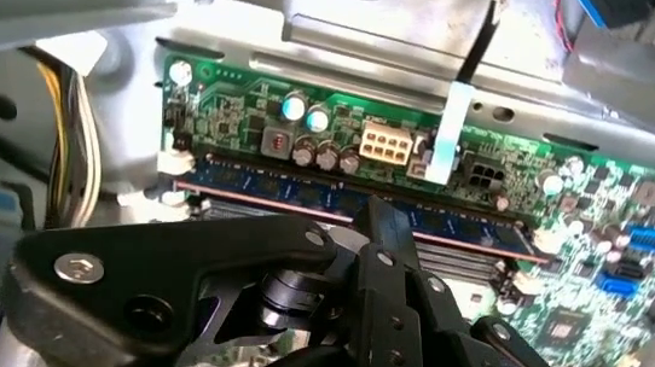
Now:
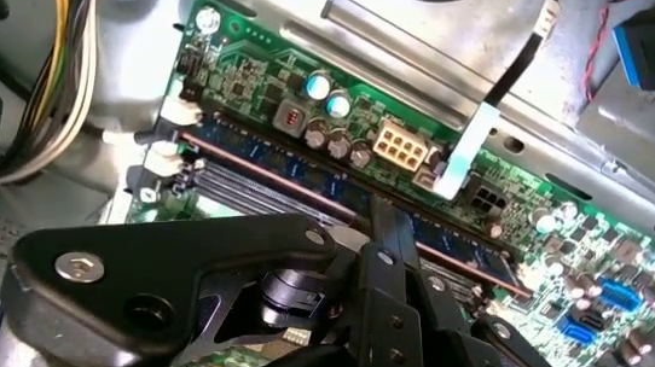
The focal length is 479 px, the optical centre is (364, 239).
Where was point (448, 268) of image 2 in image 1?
[462, 250]
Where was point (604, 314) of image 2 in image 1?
[643, 261]
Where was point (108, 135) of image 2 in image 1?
[122, 198]
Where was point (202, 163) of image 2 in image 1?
[208, 203]
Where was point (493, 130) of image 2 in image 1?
[477, 105]
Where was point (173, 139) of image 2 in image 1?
[174, 189]
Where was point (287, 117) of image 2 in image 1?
[273, 143]
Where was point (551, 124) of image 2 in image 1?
[537, 84]
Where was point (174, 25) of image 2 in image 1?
[155, 84]
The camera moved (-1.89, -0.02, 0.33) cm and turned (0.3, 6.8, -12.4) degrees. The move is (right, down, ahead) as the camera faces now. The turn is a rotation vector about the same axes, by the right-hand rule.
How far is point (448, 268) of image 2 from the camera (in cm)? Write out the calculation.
Match in image 1: (462, 250)
Lens distortion: small
Without the rotation = (462, 250) rotated by (-0.3, -6.8, 12.4) degrees = (400, 267)
Parallax in x = 400 - 448 = -48 px
Pixels from centre = 400 - 364 = 36 px
Depth = (focal length × move right - pixels from centre × move ahead) / parallax = (479 × (-1.89) - 36 × 0.33) / (-48) = (-905.31 - 11.88) / (-48) = -917.19 / (-48) = 19.1 cm
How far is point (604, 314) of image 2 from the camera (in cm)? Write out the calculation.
Match in image 1: (643, 261)
Lens distortion: small
Without the rotation = (643, 261) rotated by (-0.3, -6.8, 12.4) degrees = (561, 312)
Parallax in x = 561 - 604 = -43 px
Pixels from centre = 561 - 364 = 197 px
Depth = (focal length × move right - pixels from centre × move ahead) / parallax = (479 × (-1.89) - 197 × 0.33) / (-43) = (-905.31 - 65.01) / (-43) = -970.32 / (-43) = 22.6 cm
